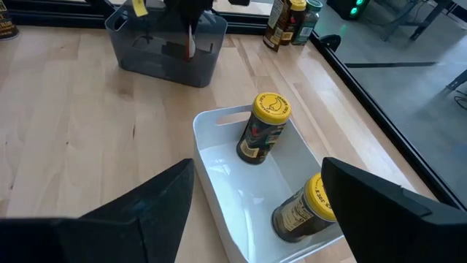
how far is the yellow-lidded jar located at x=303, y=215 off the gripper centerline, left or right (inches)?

2.6 in to the right, more or less.

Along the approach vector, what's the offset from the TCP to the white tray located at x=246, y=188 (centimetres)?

Approx. 19.5 cm.

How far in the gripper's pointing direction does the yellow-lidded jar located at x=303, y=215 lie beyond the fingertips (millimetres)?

106 mm from the fingertips.

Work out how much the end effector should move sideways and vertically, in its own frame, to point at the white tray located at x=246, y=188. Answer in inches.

Shift 0.4 in to the right and 5.7 in down.

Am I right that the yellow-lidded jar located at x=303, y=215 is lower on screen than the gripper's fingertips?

Yes.

